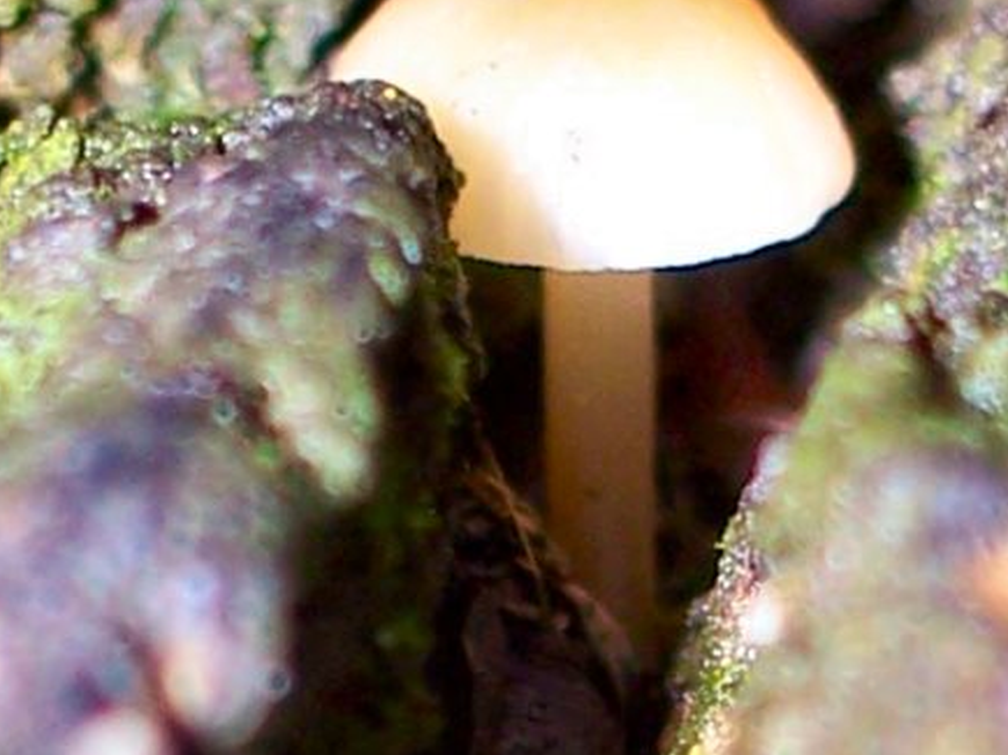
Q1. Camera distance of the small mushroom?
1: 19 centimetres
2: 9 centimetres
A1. 2

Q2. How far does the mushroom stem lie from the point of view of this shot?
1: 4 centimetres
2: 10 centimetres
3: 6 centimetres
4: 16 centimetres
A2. 2

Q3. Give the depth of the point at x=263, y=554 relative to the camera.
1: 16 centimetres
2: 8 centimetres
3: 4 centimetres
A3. 2

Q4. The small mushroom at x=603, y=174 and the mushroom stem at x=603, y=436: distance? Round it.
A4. 1 centimetre

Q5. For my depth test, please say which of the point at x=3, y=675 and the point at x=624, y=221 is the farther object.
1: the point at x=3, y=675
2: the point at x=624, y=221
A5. 2

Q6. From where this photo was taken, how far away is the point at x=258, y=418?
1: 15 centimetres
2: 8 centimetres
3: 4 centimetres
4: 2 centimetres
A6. 2

